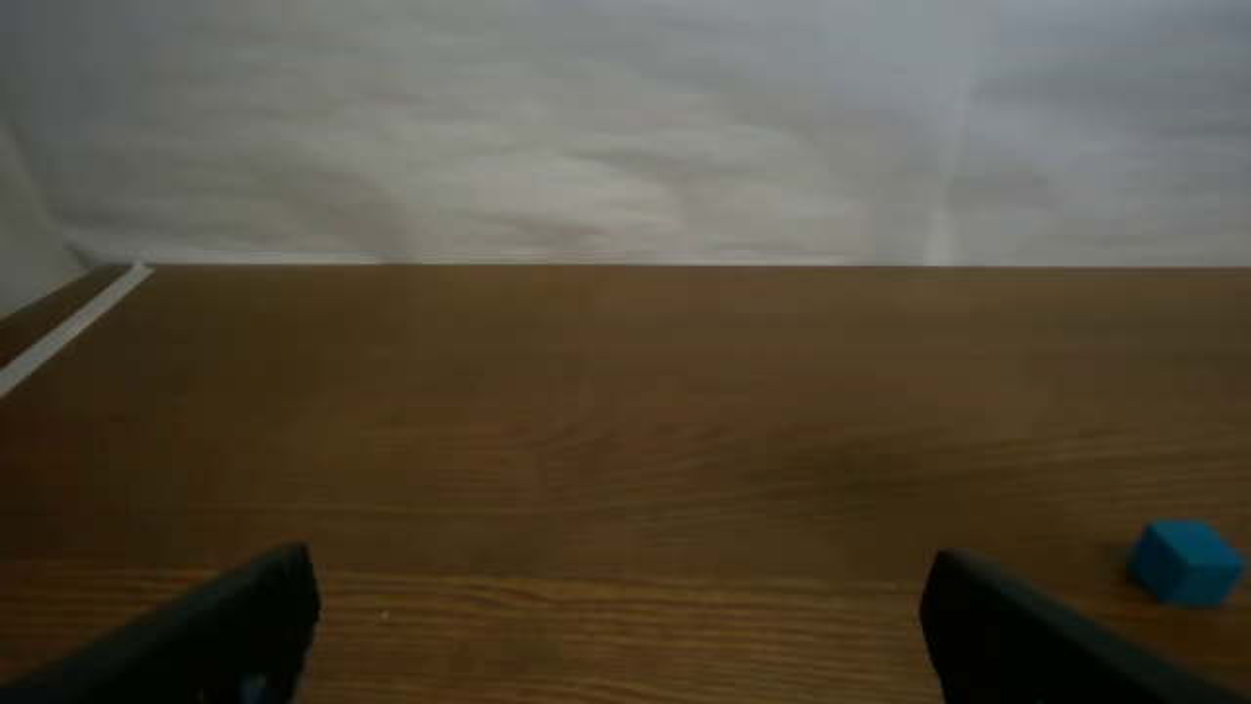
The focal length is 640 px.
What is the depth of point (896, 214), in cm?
59.8
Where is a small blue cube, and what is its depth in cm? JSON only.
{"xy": [1187, 560], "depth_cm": 27.8}
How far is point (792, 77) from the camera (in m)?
0.541
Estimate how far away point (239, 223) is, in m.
0.627
